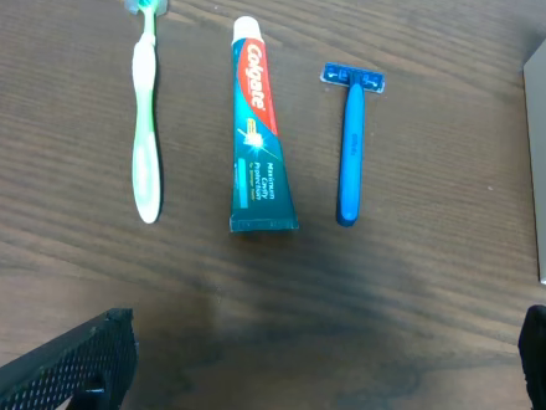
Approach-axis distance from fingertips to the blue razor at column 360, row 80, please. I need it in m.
0.200 m.

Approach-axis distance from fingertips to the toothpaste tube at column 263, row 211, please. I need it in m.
0.107 m.

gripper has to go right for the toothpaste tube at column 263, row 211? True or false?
False.

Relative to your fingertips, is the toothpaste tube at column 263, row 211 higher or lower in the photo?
Higher.

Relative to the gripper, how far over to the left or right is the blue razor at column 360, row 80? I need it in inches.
1.1 in right.

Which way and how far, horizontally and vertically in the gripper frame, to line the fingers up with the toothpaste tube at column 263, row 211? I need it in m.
0.028 m left / 0.028 m down.

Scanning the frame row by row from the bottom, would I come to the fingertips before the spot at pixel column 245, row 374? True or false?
False.

